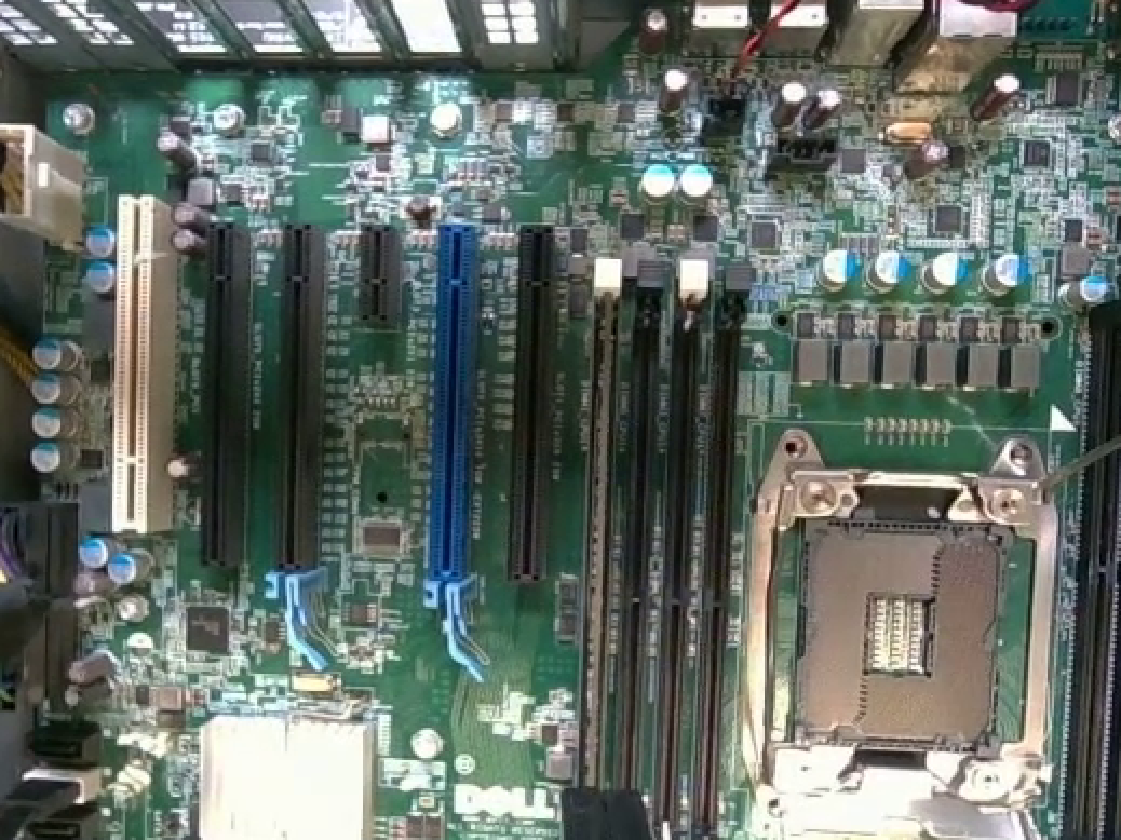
Q: Grasp planning: width of the empty processor socket at pixel column 906, row 633?
A: 0.048 m.
Q: What depth would a depth sensor at the camera report for the empty processor socket at pixel column 906, row 633?
A: 0.219 m.
